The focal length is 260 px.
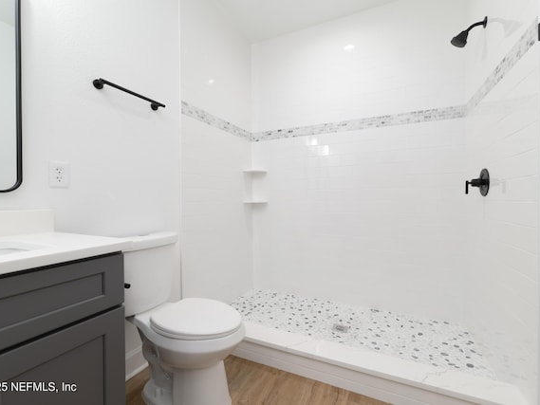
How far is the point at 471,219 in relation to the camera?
1649 mm

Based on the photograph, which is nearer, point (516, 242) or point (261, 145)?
point (516, 242)

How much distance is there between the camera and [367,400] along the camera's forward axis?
1.25m

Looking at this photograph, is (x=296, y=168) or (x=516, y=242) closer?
(x=516, y=242)

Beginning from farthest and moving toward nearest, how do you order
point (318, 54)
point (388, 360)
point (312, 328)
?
1. point (318, 54)
2. point (312, 328)
3. point (388, 360)

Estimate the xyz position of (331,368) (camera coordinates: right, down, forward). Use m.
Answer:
(0.33, 0.88, 1.36)

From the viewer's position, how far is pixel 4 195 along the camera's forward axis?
99 cm

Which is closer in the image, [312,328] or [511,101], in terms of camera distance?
[511,101]

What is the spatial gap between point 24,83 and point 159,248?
2.77ft

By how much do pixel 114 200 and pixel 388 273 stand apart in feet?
6.36

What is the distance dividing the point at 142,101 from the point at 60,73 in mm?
397

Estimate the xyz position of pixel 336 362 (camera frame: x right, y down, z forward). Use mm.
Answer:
(350, 837, 1339)

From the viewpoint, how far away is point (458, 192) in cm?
178

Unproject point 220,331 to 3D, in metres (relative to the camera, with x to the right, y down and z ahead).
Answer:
(-0.19, 0.50, 1.01)

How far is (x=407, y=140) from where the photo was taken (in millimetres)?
1926

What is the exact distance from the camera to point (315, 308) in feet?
6.86

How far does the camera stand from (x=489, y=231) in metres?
1.37

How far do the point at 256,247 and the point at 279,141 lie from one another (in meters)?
1.03

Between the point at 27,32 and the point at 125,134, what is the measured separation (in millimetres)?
509

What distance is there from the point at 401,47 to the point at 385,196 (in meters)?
1.14

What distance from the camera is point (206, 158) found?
1959 millimetres

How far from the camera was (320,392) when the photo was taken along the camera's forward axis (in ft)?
4.31

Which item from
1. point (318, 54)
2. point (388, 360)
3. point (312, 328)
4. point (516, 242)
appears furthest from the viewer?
point (318, 54)
